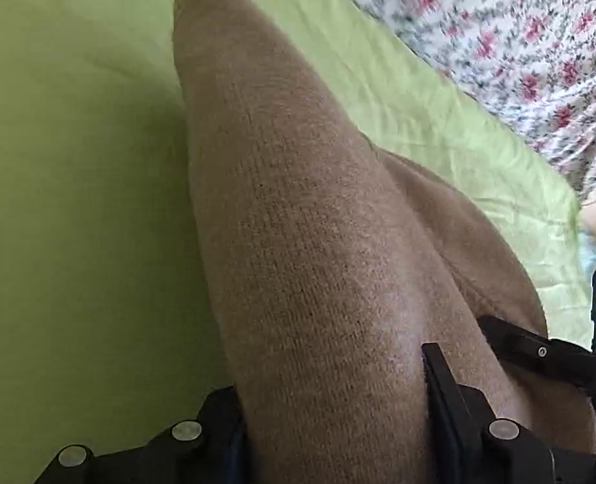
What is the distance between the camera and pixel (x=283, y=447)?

8.0 centimetres

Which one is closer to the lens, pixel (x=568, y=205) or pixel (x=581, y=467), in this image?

pixel (x=581, y=467)

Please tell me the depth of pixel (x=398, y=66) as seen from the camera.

46.4 centimetres

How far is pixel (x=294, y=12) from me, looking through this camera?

37.2 centimetres

